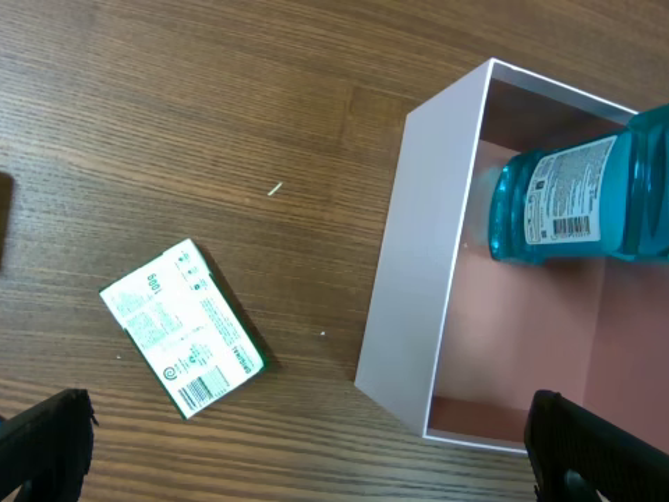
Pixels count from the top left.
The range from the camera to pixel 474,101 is 232 mm.
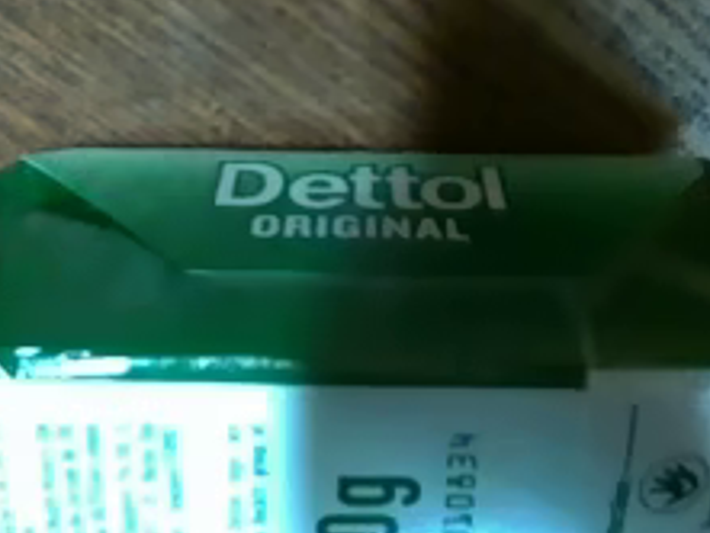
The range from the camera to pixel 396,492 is 64 mm.
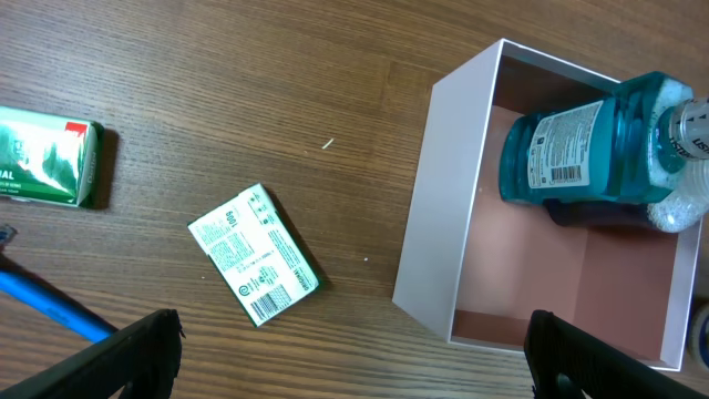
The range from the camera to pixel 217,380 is 266 mm.
